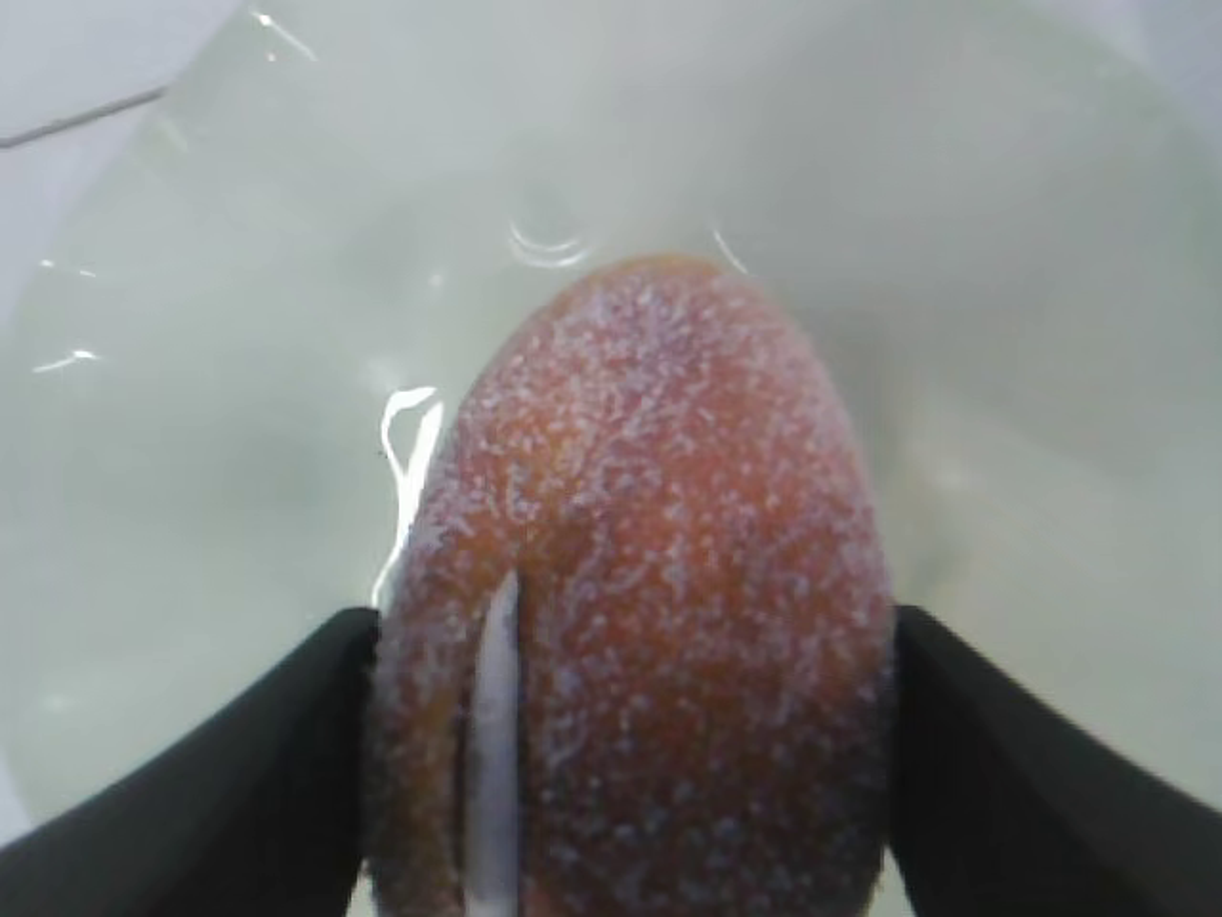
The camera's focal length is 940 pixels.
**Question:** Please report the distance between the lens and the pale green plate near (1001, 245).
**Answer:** ~6.5 inches

